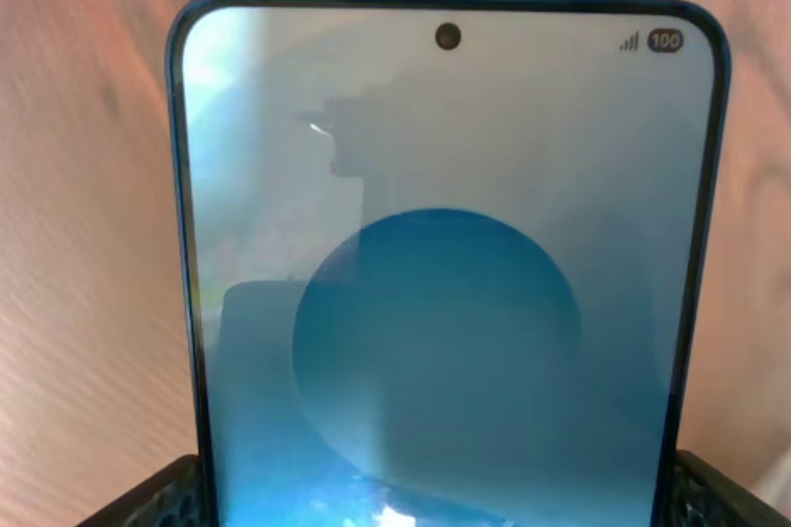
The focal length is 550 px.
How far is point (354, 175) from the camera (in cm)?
7.3
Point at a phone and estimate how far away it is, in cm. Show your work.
Pixel: (446, 149)
Edge pixels: (187, 295), (696, 295)
Size in pixels = 696 - 187 = 509 px
True size ≈ 7.2 cm
Depth = focal length × true size / size in pixels = 550 × 7.2 / 509 = 7.8 cm
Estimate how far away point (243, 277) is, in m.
0.08
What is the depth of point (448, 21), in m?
0.07
